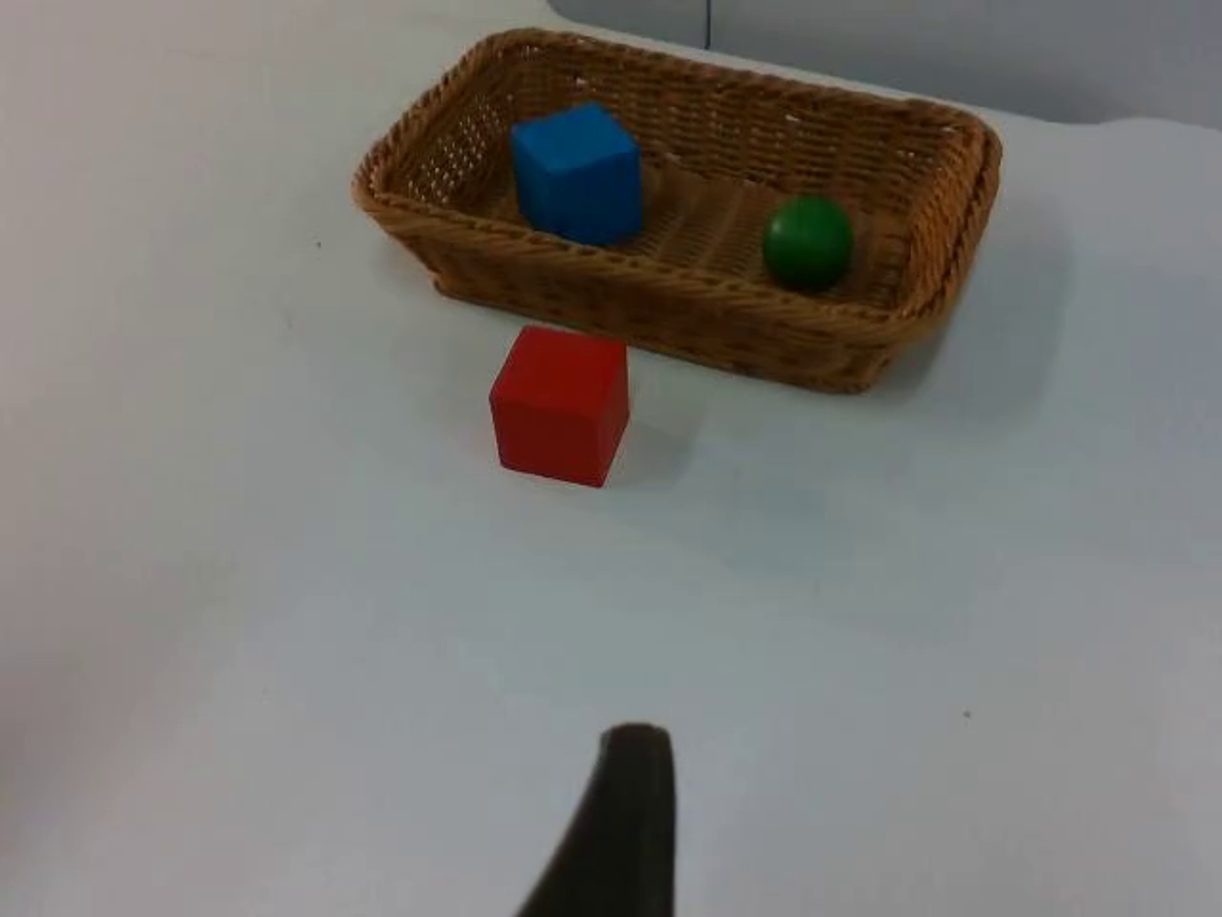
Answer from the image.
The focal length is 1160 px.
the green ball at (808, 237) → the red cube at (558, 400) length ... 6.2in
depth at the green ball ... 21.9in
the woven brown basket tip-to-tip length ... 11.6in
more distant: the blue cube at (575, 157) or the red cube at (558, 400) ... the blue cube
